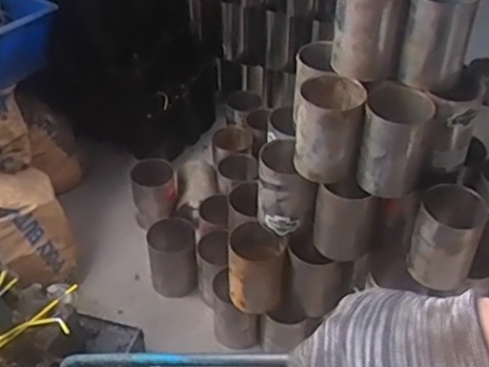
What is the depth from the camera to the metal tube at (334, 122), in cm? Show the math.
Edge pixels: (334, 74), (321, 183)
True span across the view: about 15.9 cm
Span in the image = sqrt((334 - 321)^2 + (183 - 74)^2) = 110 px
Focal length: about 620 px
Depth = focal length * true span / span in the image = 620 * 15.9 / 110 = 89.6 cm
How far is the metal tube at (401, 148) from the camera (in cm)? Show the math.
Edge pixels: (404, 85), (385, 198)
True span across the view: about 16.0 cm
Span in the image = sqrt((404 - 385)^2 + (198 - 85)^2) = 115 px
Depth = focal length * true span / span in the image = 620 * 16.0 / 115 = 86.3 cm
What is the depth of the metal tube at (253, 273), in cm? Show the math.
Edge pixels: (258, 222), (248, 314)
True span across the view: about 15.3 cm
Span in the image = sqrt((258 - 248)^2 + (314 - 222)^2) = 93 px
Depth = focal length * true span / span in the image = 620 * 15.3 / 93 = 102.0 cm
